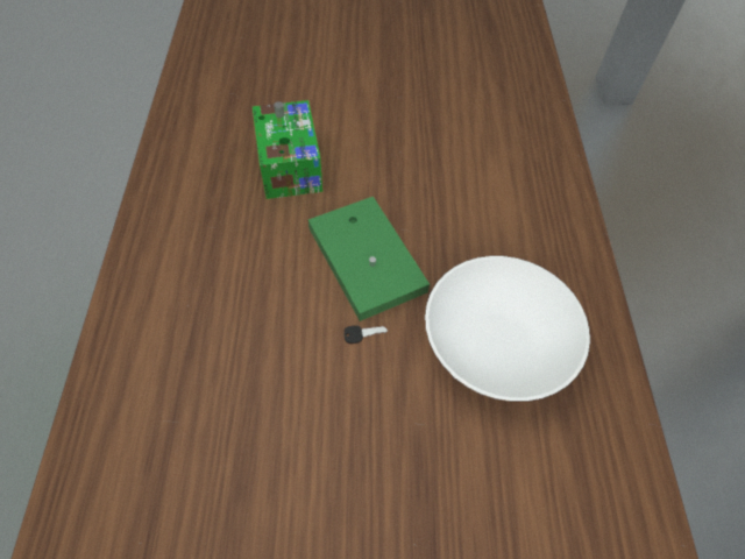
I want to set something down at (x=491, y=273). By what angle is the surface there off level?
58°

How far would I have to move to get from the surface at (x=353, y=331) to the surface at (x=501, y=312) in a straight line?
16.2 cm

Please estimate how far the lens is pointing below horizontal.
57°

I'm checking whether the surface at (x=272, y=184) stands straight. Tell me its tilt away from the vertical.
0°

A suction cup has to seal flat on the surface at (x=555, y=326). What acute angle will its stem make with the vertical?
45°

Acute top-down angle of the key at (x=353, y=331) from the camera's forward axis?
79°

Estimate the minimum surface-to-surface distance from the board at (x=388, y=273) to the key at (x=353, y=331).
0.7 cm

